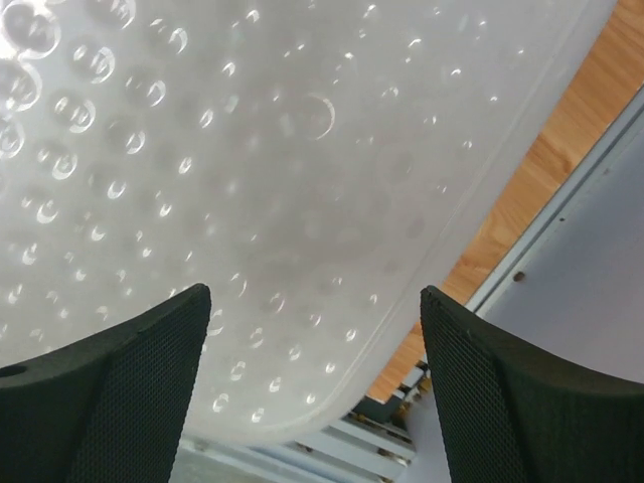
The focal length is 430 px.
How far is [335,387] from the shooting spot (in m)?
0.197

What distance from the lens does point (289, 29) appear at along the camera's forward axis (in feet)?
0.467

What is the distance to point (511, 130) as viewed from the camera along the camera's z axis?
0.164 metres

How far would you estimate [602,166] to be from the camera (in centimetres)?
39.2

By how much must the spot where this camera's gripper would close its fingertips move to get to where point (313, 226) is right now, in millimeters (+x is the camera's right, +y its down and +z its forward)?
(-1, -24, 21)

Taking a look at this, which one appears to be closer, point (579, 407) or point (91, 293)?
point (579, 407)

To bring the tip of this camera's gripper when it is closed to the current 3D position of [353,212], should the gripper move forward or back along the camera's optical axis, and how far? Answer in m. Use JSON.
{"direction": "forward", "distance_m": 0.020}

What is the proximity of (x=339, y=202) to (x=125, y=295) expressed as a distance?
9.3cm

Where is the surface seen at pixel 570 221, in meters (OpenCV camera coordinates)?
(0.236, -0.019, 0.404)

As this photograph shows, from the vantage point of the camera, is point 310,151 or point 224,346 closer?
point 310,151

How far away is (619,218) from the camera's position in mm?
362

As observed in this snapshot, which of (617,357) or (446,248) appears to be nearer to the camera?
(446,248)

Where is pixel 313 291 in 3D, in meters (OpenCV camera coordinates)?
(-0.003, 0.021, 0.180)

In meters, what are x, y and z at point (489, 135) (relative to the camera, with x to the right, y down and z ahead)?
(0.065, -0.041, 0.165)

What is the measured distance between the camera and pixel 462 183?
0.559 ft

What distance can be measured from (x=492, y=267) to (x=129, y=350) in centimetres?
32.2

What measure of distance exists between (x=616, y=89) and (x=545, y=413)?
1.137ft

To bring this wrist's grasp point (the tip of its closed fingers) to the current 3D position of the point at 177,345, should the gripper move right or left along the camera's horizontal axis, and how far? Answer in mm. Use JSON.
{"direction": "left", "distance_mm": 37}

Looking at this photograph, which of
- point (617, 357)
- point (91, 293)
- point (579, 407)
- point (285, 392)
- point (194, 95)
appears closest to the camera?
point (579, 407)

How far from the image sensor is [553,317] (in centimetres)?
37.1

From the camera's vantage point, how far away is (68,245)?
0.538ft

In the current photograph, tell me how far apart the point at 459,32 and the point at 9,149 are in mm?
162

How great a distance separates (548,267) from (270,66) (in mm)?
353

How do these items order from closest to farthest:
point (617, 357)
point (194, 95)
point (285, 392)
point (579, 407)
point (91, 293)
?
point (579, 407) < point (194, 95) < point (91, 293) < point (285, 392) < point (617, 357)

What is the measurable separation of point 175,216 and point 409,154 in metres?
0.091

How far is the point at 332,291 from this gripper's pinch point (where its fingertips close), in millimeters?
32

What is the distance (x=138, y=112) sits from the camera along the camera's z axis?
15.0 cm
